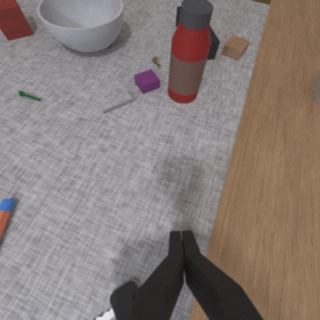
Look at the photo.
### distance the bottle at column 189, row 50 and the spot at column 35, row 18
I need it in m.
0.324 m

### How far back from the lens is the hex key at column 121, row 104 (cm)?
24.1 cm

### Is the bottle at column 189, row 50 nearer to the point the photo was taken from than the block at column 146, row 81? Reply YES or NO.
YES

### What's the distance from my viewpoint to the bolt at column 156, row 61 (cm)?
27.8 cm

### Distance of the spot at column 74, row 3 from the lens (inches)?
11.6 in

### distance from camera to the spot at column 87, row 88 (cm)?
25.7 cm

